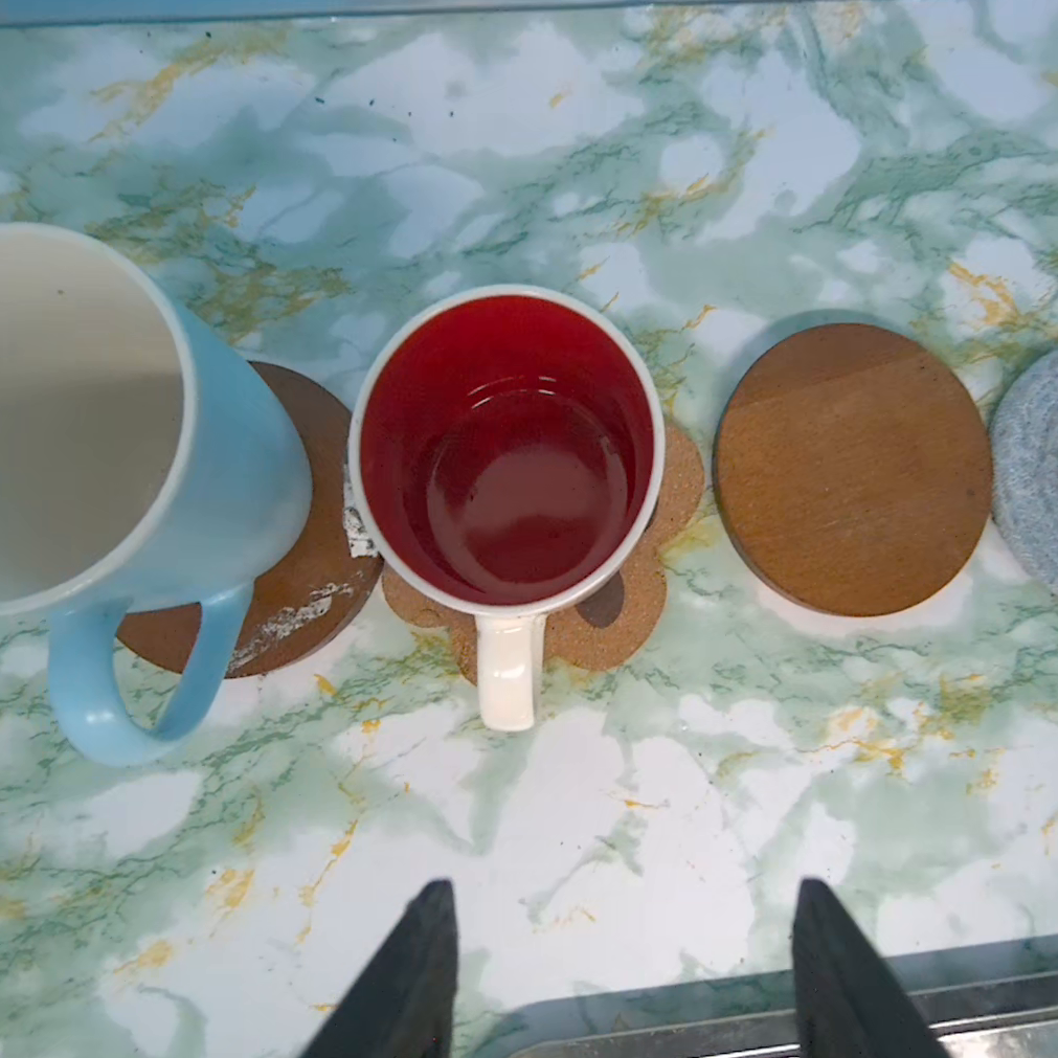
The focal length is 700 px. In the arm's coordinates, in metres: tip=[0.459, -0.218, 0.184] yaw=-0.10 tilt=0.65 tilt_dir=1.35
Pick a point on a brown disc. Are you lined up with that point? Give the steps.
Brown disc: pixel (853, 439)
Going straight down, the gripper lands at: (568, 749)
Gap right in the picture: about 0.111 m
Gap up in the picture: about 0.112 m
Picture right, in the arm's axes = (cos(yaw), sin(yaw)) = (cos(-0.10), sin(-0.10)) = (0.995, -0.100)
Picture up, in the arm's axes = (-sin(yaw), cos(yaw)) = (0.100, 0.995)
Move = gap right * picture right + gap up * picture up = 0.111 * (0.995, -0.100) + 0.112 * (0.100, 0.995) = (0.122, 0.100) m
Goal = tip + move = (0.459, -0.218) + (0.122, 0.100) = (0.581, -0.118) m
Distance to move = sqrt(0.122^2 + 0.100^2) = 0.158 m
Lined up (within 0.02 m)? 0.158 >= 0.02, so no
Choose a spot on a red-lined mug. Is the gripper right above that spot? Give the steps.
Red-lined mug: pixel (504, 439)
Going straight down, the gripper lands at: (568, 749)
Gap right in the picture: about -0.025 m
Gap up in the picture: about 0.110 m
Picture right, in the arm's axes = (cos(yaw), sin(yaw)) = (cos(-0.10), sin(-0.10)) = (0.995, -0.100)
Picture up, in the arm's axes = (-sin(yaw), cos(yaw)) = (0.100, 0.995)
Move = gap right * picture right + gap up * picture up = -0.025 * (0.995, -0.100) + 0.110 * (0.100, 0.995) = (-0.014, 0.112) m
Goal = tip + move = (0.459, -0.218) + (-0.014, 0.112) = (0.445, -0.106) m
Distance to move = sqrt((-0.014)^2 + 0.112^2) = 0.113 m
Lined up (within 0.02 m)? 0.113 >= 0.02, so no
